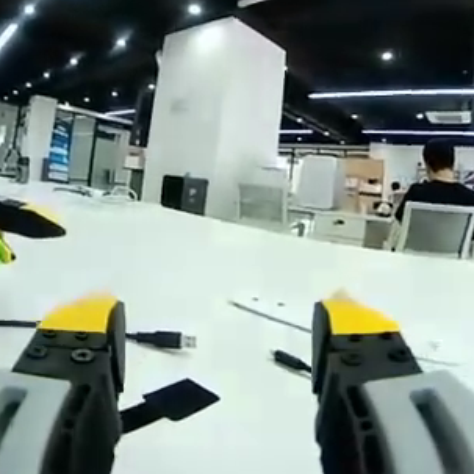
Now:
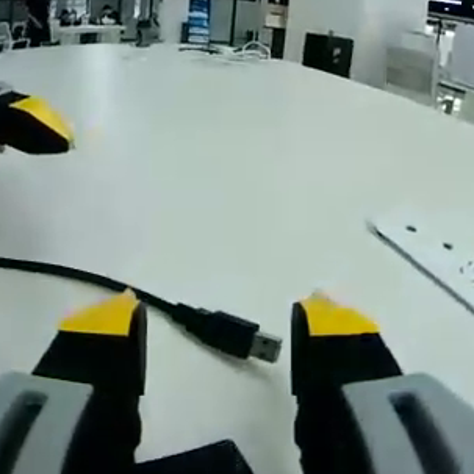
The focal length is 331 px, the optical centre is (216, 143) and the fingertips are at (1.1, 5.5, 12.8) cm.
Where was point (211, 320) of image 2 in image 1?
[150, 334]
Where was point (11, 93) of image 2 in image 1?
[11, 200]
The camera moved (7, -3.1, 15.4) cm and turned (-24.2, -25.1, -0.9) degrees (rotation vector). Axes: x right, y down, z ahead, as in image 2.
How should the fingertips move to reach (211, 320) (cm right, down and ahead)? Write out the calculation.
In image 1: (150, 334)
Lens distortion: too large to triangulate
Depth by eye ~ 13.0 cm
Right of the camera ~ -0.2 cm
Down from the camera ~ 7.7 cm
From the fingertips = (right, down, depth) - fingertips = (-0.2, 7.7, 13.0) - (1.1, 5.5, 12.8) = (-1.3, 2.2, 0.2) cm
Between the fingers? no
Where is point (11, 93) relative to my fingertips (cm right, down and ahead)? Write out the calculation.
In image 1: (11, 200)
Lens distortion: large, but it mostly cancels out here
With the camera's turn undone = (11, 200) rotated by (24.2, 25.1, 0.9) degrees = (177, 56)
Shift in x = 177 - 11 = 166 px
Pixels from centre = 177 - 216 = -39 px
Depth = (focal length * move right - pixels from centre * move ahead) / shift = (331 * 7 - (-39) * 15.4) / 166 = (2317 - (-600.6)) / 166 = 2917.6 / 166 = 17.6 cm
Right of the camera ~ -12.8 cm
Down from the camera ~ -3.1 cm
From the fingertips = (right, down, depth) - fingertips = (-12.8, -3.1, 17.6) - (1.1, 5.5, 12.8) = (-13.9, -8.6, 4.8) cm
Between the fingers? no
